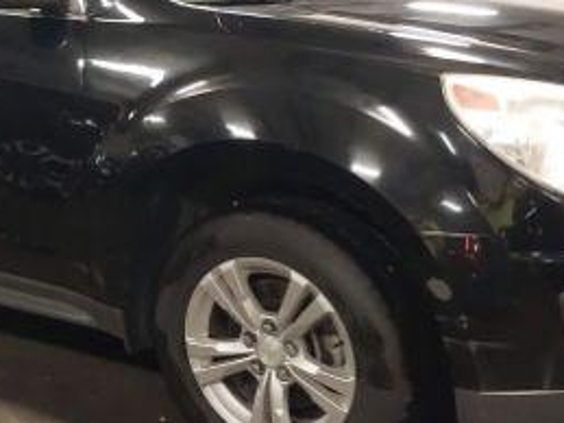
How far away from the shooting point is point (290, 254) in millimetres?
2483

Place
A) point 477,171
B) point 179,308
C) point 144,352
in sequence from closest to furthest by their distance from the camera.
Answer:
point 477,171
point 179,308
point 144,352

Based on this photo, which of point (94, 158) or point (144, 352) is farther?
point (144, 352)

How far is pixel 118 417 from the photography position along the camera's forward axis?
3.08 meters

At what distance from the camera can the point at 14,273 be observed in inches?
118

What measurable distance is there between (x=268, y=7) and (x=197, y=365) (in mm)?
902

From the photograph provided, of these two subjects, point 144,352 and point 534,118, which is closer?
point 534,118

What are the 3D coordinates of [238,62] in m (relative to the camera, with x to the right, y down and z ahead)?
(-0.10, -0.35, 2.52)

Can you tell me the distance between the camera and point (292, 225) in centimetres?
249

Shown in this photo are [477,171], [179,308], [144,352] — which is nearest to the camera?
[477,171]

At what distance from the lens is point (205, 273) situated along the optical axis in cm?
261

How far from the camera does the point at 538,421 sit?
2389 mm

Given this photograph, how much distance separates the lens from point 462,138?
2292 millimetres

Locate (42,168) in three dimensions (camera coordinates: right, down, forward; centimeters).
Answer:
(-63, -11, 280)

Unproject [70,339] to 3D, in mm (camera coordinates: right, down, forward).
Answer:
(-712, 430, 3618)

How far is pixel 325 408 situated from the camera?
2.56 m

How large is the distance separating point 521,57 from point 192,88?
2.42 ft

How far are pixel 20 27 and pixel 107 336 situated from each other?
1.25 metres

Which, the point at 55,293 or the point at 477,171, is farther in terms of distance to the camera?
the point at 55,293

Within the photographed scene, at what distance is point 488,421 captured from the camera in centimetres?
240

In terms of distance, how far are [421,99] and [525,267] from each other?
41cm

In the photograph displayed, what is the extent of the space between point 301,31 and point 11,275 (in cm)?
111

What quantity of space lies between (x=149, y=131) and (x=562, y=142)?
36.9 inches
